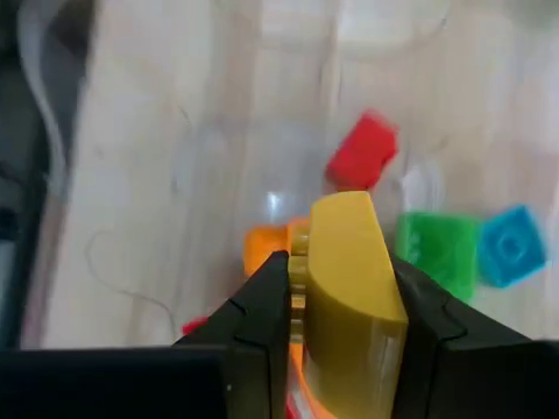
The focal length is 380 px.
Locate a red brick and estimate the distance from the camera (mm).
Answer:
[361,151], 173 mm

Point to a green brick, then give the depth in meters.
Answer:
[436, 251], 0.160 meters

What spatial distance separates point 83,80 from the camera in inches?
8.68

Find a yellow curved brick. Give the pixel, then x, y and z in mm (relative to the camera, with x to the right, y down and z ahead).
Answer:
(349, 285), at (15, 16, 82)

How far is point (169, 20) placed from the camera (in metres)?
0.222

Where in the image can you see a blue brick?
[510, 243]

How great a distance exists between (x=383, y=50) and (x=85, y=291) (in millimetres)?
212

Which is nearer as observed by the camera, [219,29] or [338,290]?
[338,290]

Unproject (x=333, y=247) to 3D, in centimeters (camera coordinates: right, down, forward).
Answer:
(1.4, 0.9, 9.5)

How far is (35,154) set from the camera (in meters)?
0.217

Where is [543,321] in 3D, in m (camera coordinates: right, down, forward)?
(0.140, 0.060, 0.194)

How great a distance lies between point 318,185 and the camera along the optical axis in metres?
0.207

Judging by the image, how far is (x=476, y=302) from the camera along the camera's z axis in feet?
0.645

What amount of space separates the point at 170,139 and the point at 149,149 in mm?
13

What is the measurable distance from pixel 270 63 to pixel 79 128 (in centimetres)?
11.4

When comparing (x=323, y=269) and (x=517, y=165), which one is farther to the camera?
(x=517, y=165)

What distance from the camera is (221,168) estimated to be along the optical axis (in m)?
0.211

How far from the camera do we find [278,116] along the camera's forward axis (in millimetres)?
212

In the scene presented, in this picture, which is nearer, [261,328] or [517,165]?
[261,328]

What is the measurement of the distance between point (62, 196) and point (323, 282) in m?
0.185

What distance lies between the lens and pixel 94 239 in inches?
8.28
